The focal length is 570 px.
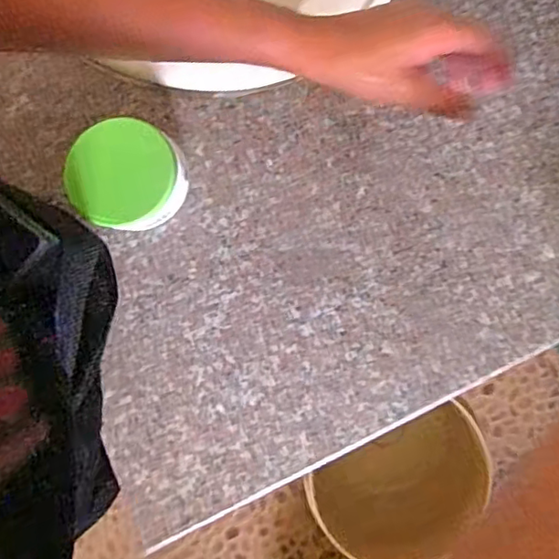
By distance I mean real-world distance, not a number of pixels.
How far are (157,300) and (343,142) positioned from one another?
22.4 cm

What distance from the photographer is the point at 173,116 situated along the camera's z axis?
531mm

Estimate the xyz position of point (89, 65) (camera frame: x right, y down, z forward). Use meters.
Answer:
(-0.183, -0.208, 0.533)

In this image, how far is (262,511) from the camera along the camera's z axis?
52.40 inches

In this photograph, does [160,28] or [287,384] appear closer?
[160,28]

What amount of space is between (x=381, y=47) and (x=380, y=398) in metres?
0.31

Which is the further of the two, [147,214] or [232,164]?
[232,164]

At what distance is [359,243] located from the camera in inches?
20.53

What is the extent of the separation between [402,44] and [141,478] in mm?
427

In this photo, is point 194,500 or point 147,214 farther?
point 194,500

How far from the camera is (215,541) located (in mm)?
1349

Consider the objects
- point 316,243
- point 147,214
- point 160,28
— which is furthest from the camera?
point 316,243

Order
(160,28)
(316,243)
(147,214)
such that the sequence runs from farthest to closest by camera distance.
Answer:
(316,243) → (147,214) → (160,28)

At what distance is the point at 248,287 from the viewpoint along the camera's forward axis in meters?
0.54

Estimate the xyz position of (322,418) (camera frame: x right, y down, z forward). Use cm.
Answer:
(4.0, 11.6, 53.3)

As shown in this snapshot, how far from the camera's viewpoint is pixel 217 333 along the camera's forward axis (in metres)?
0.54

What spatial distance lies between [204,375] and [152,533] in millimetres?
134

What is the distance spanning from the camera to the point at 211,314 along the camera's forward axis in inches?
21.24

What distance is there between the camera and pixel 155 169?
1.557 feet

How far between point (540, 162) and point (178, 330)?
36.5cm

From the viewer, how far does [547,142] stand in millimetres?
499

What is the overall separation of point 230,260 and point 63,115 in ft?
0.71

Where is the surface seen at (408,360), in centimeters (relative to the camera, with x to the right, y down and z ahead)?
(11.6, 6.7, 52.3)
